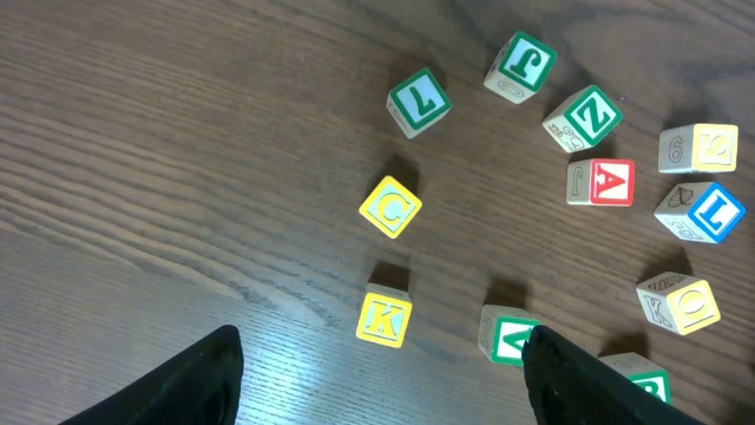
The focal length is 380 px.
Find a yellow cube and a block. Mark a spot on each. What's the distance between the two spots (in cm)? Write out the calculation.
Yellow cube: at (392, 206), depth ≈ 24.1 cm
Block: at (525, 60), depth ≈ 24.3 cm
Gap in the image plane ≈ 12.6 cm
Depth gap = 24.3 - 24.1 = 0.2 cm
Distance = √(gap in the image plane² + depth gap²) = √(12.6² + 0.2²) = 12.6 cm
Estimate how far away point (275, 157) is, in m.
0.268
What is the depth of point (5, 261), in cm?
26.2
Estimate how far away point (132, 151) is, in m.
0.264
